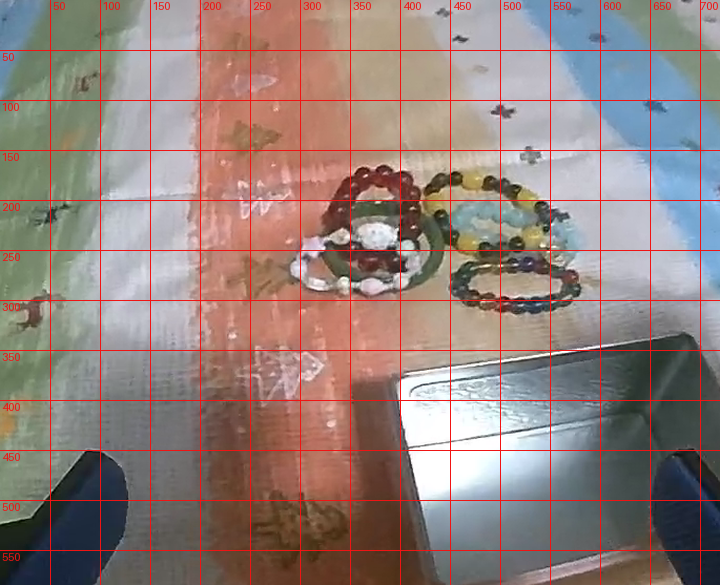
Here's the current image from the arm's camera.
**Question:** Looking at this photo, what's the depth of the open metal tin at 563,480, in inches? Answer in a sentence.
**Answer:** Relative to the camera, the open metal tin at 563,480 sits at a depth of 11.2 in.

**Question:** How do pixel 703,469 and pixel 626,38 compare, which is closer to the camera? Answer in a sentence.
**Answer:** Pixel 703,469 and pixel 626,38 differ in depth, and the closer of them is pixel 703,469.

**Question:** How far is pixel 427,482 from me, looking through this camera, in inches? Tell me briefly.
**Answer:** The depth of pixel 427,482 is 11.2 in.

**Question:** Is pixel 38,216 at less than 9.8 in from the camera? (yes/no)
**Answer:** No.

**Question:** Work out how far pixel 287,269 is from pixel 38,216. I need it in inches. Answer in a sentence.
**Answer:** The actual distance between pixel 287,269 and pixel 38,216 is close to 7.1 in.

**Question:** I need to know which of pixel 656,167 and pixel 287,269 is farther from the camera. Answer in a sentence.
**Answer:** Of pixel 656,167 and pixel 287,269, the more remote from the camera is pixel 656,167.

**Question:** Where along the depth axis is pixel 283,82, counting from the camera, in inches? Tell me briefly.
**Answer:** From the lens, pixel 283,82 is about 19.3 in away.

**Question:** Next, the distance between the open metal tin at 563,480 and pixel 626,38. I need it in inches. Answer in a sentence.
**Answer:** The direct distance between the open metal tin at 563,480 and pixel 626,38 works out to 18.6 in.

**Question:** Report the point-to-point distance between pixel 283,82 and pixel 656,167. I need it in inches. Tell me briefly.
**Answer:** The estimated distance from pixel 656,167 to pixel 283,82 is 11.6 in.

